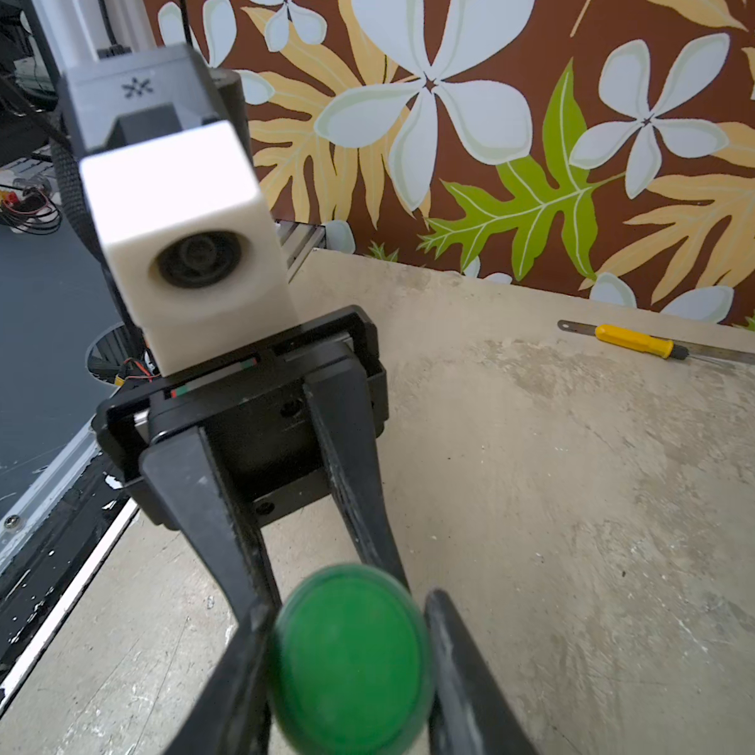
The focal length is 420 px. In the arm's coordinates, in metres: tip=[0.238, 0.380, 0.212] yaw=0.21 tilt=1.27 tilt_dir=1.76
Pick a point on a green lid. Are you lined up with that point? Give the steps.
Green lid: pixel (352, 669)
Where the gripper would land if it went straight down: (345, 618)
Gap right in the picture ~ 0.001 m
Gap up in the picture ~ -0.011 m
Picture right, in the arm's axes = (cos(yaw), sin(yaw)) = (cos(0.21), sin(0.21)) = (0.978, 0.208)
Picture up, in the arm's axes = (-sin(yaw), cos(yaw)) = (-0.208, 0.978)
Move = gap right * picture right + gap up * picture up = 0.001 * (0.978, 0.208) + (-0.011) * (-0.208, 0.978) = (0.003, -0.011) m
Goal = tip + move = (0.238, 0.380) + (0.003, -0.011) = (0.241, 0.369) m
Length of the move = sqrt(0.003**2 + (-0.011)**2) = 0.011 m
Lined up (within 0.02 m)? 0.011 < 0.02, so yes
